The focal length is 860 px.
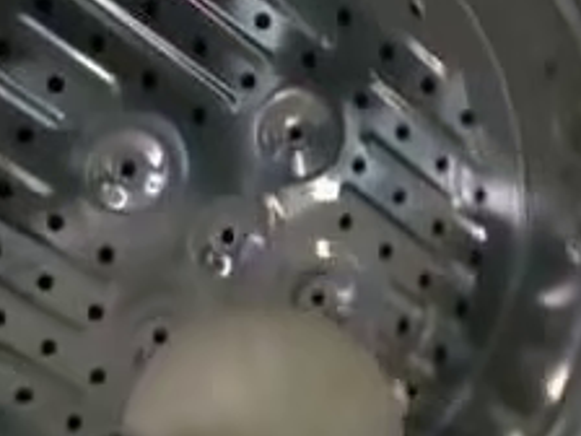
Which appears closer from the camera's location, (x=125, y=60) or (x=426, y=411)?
(x=125, y=60)

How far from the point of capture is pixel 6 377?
33.9 cm

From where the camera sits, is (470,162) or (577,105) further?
(470,162)

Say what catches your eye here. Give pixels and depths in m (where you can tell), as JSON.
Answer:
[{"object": "perforated steamer", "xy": [55, 115], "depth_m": 0.326}, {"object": "baozi", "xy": [255, 426]}]

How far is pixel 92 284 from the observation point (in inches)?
13.58

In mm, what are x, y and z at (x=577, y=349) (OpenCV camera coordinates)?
(115, 54, 356)

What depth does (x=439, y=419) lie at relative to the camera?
391 millimetres

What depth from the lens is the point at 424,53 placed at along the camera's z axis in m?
0.372

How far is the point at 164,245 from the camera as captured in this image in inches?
13.85

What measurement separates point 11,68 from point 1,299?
0.090 meters

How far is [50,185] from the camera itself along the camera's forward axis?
33.1 centimetres

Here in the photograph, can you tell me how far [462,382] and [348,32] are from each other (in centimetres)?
16.4

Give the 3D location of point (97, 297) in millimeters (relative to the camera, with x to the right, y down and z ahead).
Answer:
(-80, 33, 347)

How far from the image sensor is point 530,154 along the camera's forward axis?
0.379 m

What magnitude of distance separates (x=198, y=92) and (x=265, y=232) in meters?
0.065

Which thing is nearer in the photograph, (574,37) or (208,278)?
(574,37)

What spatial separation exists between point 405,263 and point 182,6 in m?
0.147

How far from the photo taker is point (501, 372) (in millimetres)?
384
